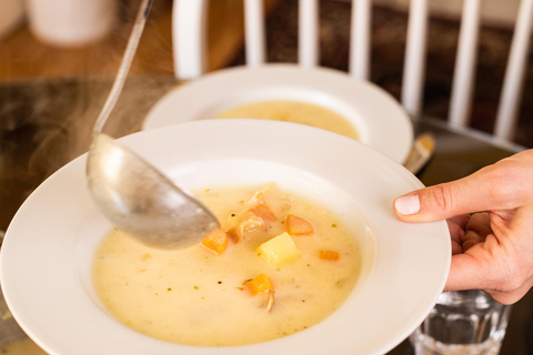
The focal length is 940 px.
Q: I'd like to know the width of the diced potato at pixel (279, 250).
A: 0.9 inches.
